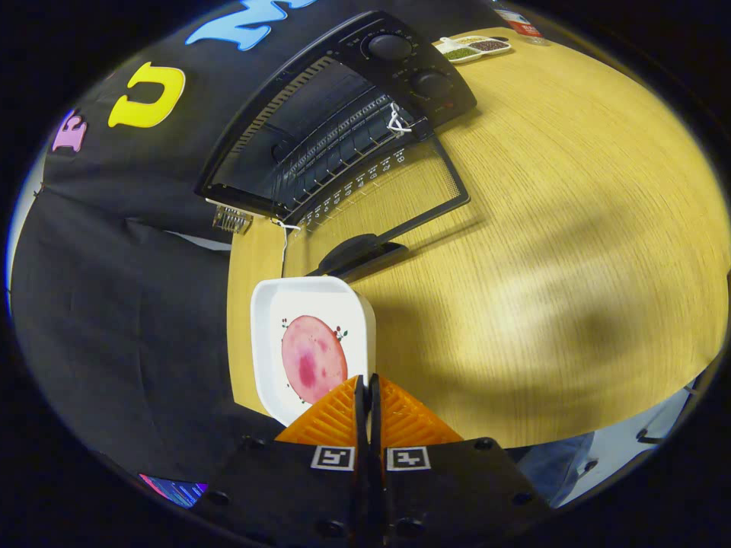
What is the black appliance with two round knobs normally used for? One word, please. Cooking
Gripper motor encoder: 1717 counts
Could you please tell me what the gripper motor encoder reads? It reads 1717 counts.
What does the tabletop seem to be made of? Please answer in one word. Wood
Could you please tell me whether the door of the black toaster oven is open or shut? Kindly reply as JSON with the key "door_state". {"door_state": "open"}
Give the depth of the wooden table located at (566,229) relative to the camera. 5.5 in
